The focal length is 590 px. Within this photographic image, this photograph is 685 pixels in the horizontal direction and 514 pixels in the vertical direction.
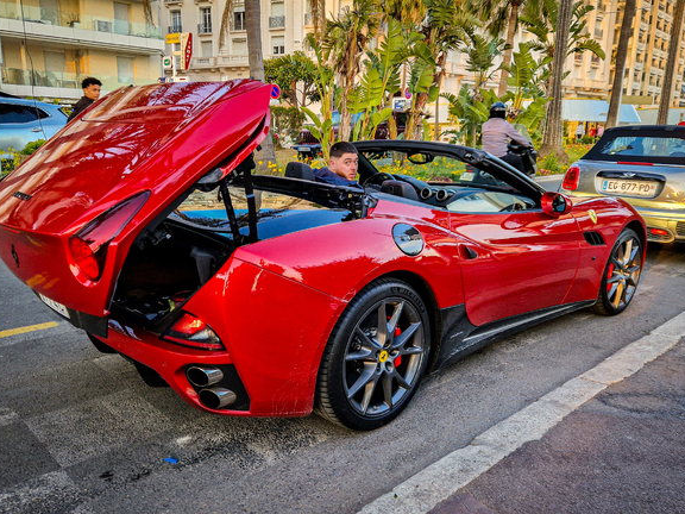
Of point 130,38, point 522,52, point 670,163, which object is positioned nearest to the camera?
point 670,163

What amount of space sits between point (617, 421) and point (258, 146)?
88.3 inches

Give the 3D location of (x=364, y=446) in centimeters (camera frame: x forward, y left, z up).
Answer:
(270, -10, -87)

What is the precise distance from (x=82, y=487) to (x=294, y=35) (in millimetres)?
50785

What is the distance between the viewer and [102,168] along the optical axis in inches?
93.7

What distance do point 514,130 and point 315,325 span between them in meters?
6.79

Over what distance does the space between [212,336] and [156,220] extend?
0.51 metres

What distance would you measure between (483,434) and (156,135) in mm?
2017

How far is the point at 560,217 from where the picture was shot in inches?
155

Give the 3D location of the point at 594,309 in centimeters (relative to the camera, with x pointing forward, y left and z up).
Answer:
(474, -203, -43)

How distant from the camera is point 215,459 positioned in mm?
2566

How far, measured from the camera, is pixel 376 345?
275cm

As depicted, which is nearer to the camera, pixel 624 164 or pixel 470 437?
pixel 470 437

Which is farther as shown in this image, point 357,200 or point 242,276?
point 357,200

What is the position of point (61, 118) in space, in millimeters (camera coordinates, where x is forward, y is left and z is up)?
(12614, 6036, 2973)

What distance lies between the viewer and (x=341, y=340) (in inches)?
101

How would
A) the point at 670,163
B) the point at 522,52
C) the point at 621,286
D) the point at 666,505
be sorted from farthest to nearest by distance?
the point at 522,52 → the point at 670,163 → the point at 621,286 → the point at 666,505

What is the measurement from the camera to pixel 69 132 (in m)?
2.93

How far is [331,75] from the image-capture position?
12587 mm

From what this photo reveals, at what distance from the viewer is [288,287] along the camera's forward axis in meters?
2.39

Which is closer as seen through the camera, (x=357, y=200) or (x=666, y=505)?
(x=666, y=505)

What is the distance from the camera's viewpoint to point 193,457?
258 cm

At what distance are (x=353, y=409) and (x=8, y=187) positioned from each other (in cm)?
187
